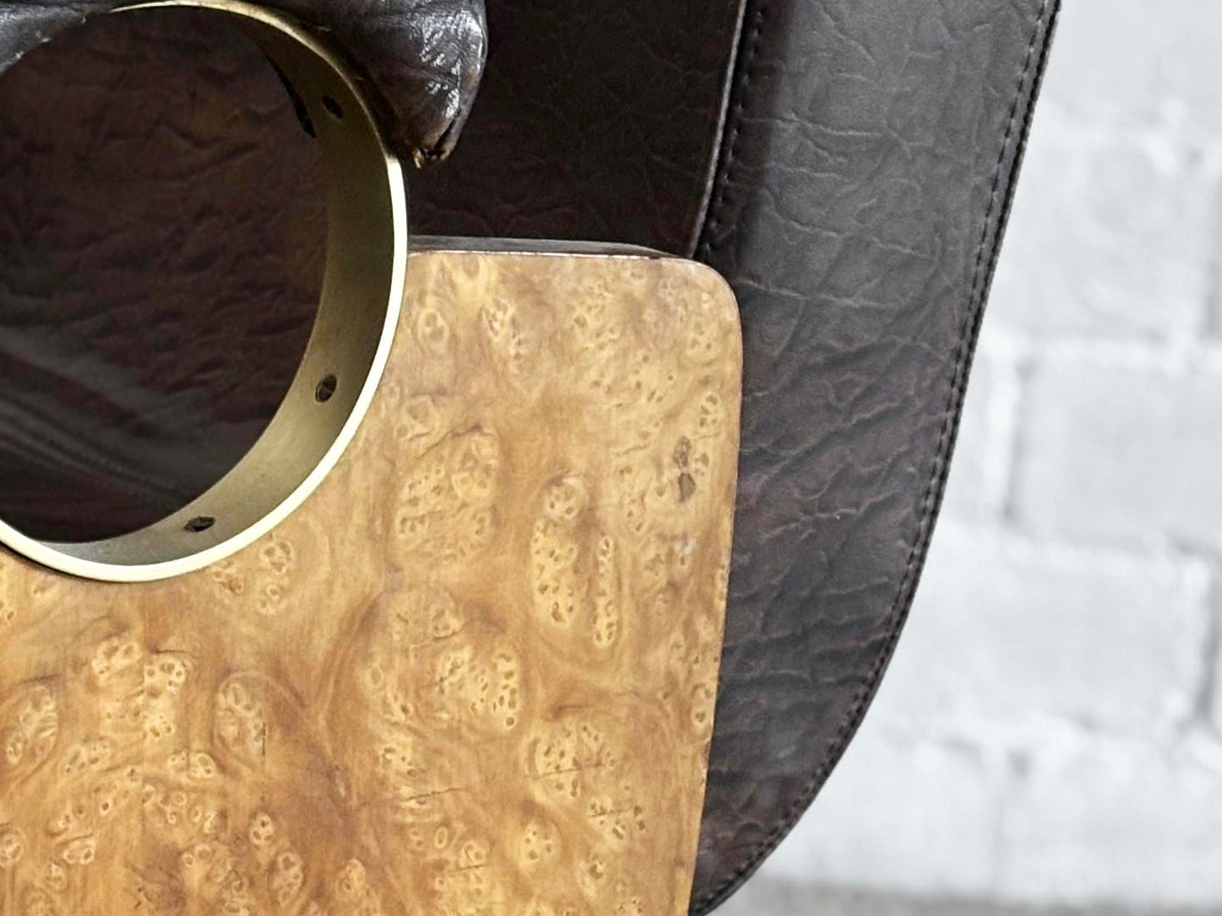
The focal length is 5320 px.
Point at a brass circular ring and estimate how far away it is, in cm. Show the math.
Pixel: (314, 379)
Endpoints: (24, 554), (393, 155)
Size in pixels = √((393 - 24)² + (554 - 155)²) = 543 px
True size ≈ 16.3 cm
Depth = focal length · true size / size in pixels = 5320 · 16.3 / 543 = 159.7 cm
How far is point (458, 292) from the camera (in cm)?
161.1
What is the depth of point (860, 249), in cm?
173.6
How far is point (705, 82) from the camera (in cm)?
172.9
